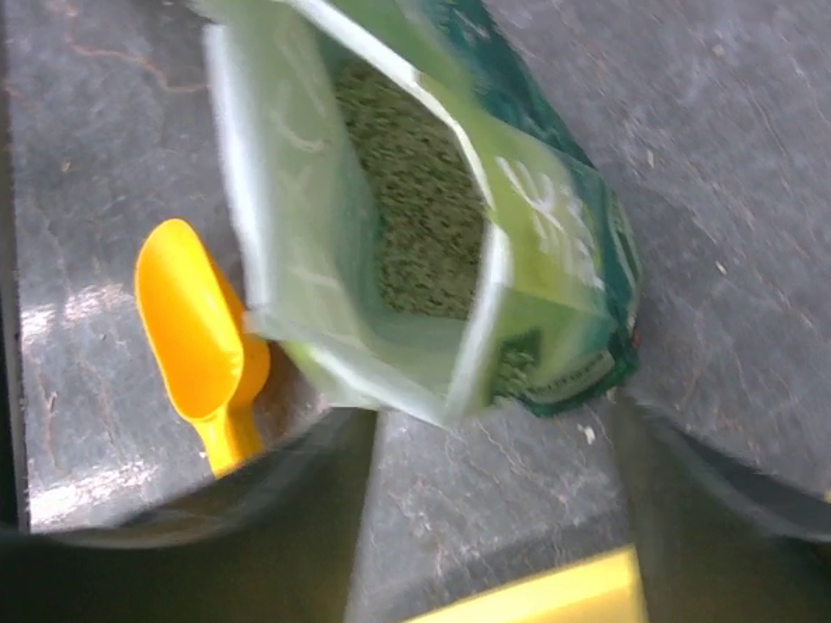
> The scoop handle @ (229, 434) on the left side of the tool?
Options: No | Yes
Yes
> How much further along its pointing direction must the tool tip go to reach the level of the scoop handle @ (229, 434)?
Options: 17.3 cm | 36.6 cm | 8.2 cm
8.2 cm
